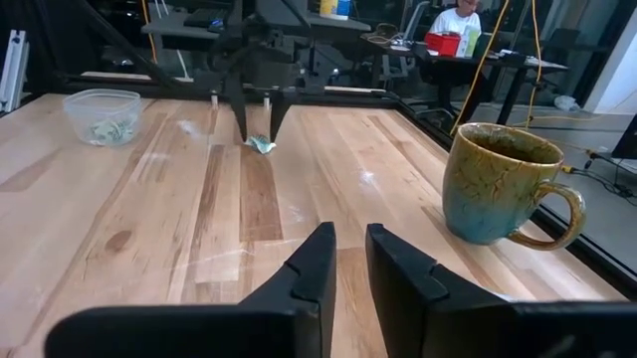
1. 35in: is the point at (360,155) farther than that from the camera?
No.
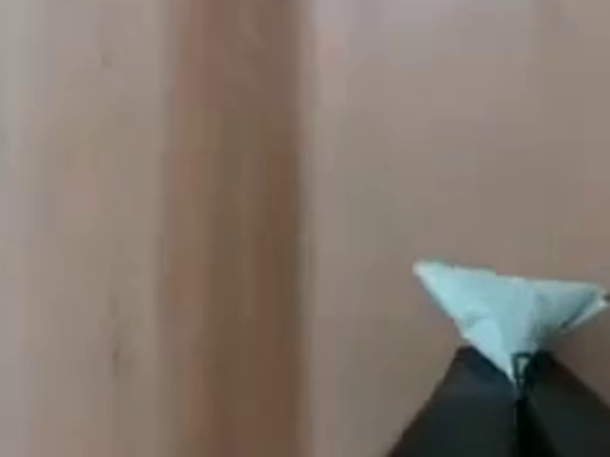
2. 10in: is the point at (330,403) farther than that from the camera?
No.
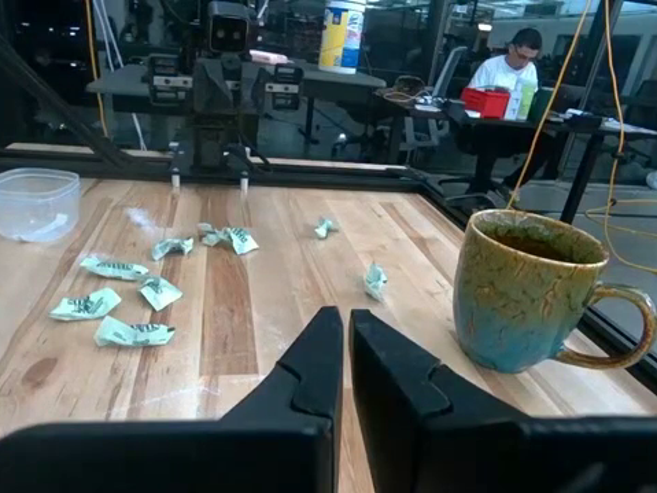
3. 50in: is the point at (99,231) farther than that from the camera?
No.
